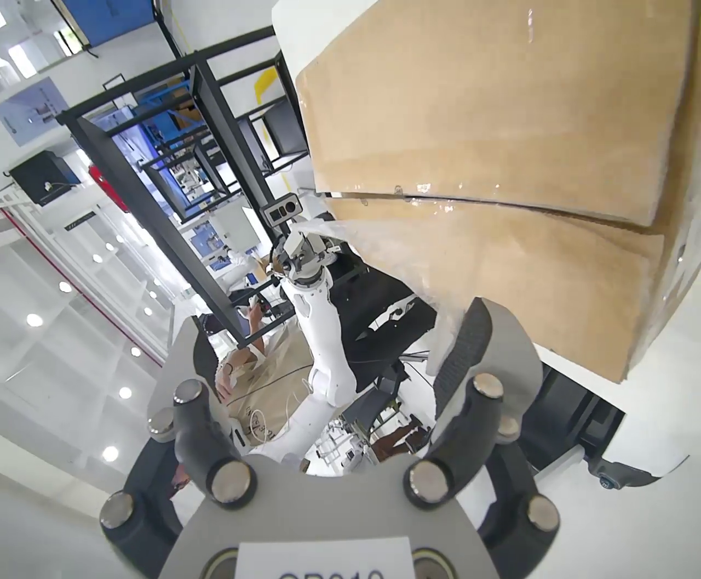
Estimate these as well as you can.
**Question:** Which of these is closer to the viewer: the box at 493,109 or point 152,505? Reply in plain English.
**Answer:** Comparing the box at 493,109 and point 152,505, the smaller distance from the camera belongs to point 152,505.

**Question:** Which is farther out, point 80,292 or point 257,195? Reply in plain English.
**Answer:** Of point 80,292 and point 257,195, the more distant from the viewpoint is point 80,292.

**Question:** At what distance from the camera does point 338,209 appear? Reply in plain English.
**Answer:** From the lens, point 338,209 is about 0.362 m away.

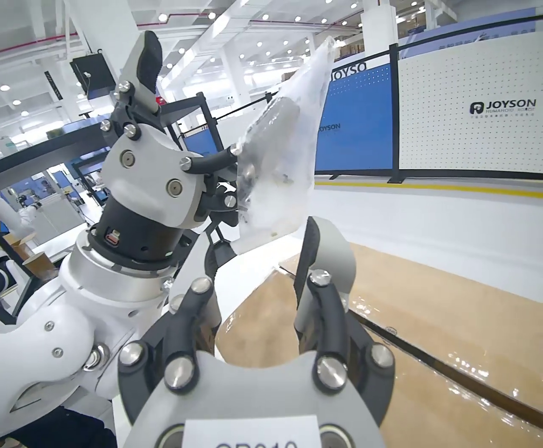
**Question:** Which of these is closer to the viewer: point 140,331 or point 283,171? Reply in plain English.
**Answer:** Comparing point 140,331 and point 283,171, the smaller distance from the camera belongs to point 283,171.

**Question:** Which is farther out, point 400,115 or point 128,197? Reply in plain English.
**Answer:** Of point 400,115 and point 128,197, the more distant from the viewpoint is point 400,115.

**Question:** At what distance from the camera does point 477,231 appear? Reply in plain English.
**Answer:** From the lens, point 477,231 is about 1.201 m away.

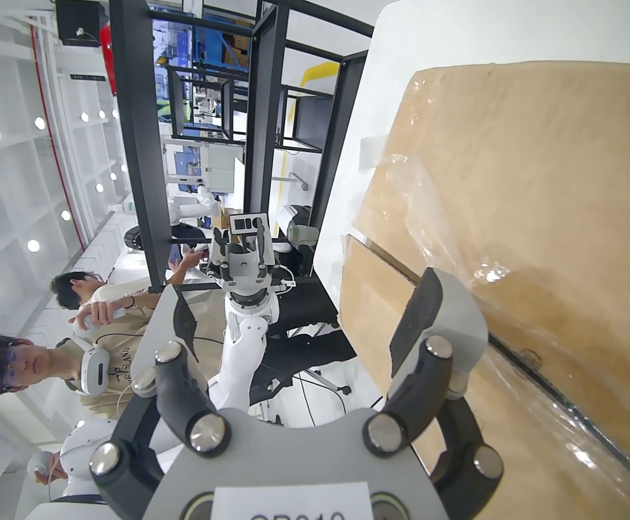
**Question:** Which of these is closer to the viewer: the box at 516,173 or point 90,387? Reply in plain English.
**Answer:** Comparing the box at 516,173 and point 90,387, the smaller distance from the camera belongs to the box at 516,173.

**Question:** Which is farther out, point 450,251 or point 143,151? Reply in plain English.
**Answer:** Of point 450,251 and point 143,151, the more distant from the viewpoint is point 143,151.

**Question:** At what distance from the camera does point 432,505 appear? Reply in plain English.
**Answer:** From the lens, point 432,505 is about 0.048 m away.

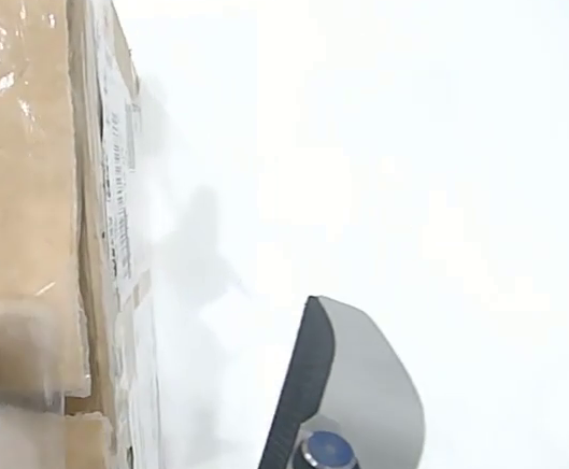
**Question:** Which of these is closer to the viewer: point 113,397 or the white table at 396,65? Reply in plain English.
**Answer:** Comparing point 113,397 and the white table at 396,65, the smaller distance from the camera belongs to point 113,397.

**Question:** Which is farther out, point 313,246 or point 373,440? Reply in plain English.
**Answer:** Of point 313,246 and point 373,440, the more distant from the viewpoint is point 313,246.

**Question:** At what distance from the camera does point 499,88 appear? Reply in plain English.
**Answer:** From the lens, point 499,88 is about 0.321 m away.

